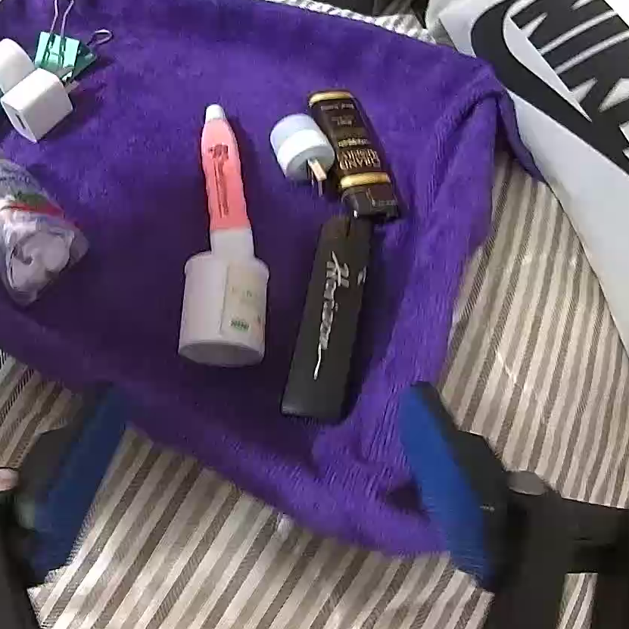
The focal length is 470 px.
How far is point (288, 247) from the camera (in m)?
0.189
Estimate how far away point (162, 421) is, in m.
0.125
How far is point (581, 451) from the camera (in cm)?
14.4
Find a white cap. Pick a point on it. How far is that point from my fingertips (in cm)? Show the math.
Where the fingertips would meet: pixel (266, 394), depth ~ 12.9 cm
White cap: pixel (225, 289), depth ~ 15.1 cm
Ahead = object depth - fingertip depth = 15.1 - 12.9 = 2.2 cm
Right of the fingertips ~ -1.3 cm
Down from the fingertips ~ -2.9 cm
Straight-line distance = sqrt(ahead**2 + right**2 + down**2) = sqrt(2.2**2 + (-1.3)**2 + (-2.9)**2) = 3.9 cm
